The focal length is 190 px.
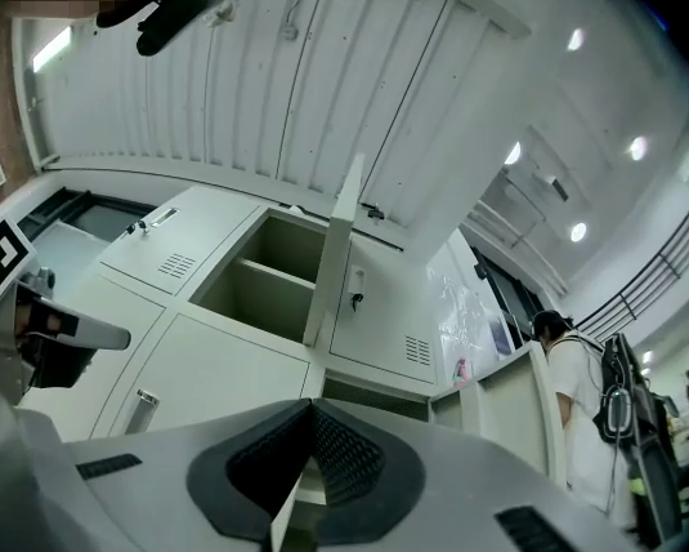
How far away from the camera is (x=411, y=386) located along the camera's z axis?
1.169 feet

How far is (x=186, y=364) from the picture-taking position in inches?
8.88

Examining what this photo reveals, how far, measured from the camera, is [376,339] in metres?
0.405

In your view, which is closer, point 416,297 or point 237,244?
point 237,244

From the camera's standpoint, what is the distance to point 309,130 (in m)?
1.305

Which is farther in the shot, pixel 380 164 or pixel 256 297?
pixel 380 164

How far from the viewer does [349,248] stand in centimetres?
60.5

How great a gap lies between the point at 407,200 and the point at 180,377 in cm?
177.8

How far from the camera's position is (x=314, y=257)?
0.719 meters

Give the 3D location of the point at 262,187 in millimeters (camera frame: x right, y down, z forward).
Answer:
(-657, -750, 1476)

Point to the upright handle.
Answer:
(138, 412)

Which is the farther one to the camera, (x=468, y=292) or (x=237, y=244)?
(x=468, y=292)

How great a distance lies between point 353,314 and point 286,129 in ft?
5.104

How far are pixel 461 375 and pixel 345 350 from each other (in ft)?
1.061

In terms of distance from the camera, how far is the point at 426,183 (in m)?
1.486

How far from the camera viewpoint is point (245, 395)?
9.27 inches

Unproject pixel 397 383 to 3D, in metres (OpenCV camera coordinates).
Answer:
(0.110, 0.209, 0.348)

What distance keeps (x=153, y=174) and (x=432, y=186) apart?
244.8 centimetres
